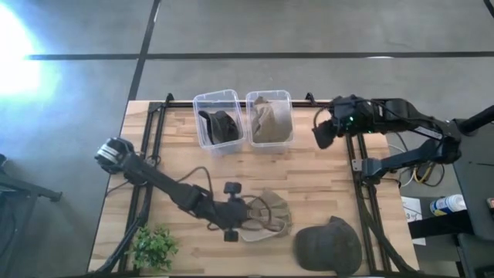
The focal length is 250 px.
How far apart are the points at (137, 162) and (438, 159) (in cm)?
83.9
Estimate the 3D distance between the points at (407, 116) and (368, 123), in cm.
8.5
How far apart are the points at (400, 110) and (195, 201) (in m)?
0.57
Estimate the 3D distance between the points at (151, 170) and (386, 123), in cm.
60.2
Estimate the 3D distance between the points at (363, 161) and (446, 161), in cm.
27.7
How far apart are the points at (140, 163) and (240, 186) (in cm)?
31.5
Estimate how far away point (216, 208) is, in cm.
65.3
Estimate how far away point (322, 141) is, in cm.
68.4
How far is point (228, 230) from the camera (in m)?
0.76
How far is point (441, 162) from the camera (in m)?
0.70
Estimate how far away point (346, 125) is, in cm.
67.8
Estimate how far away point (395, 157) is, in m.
0.83
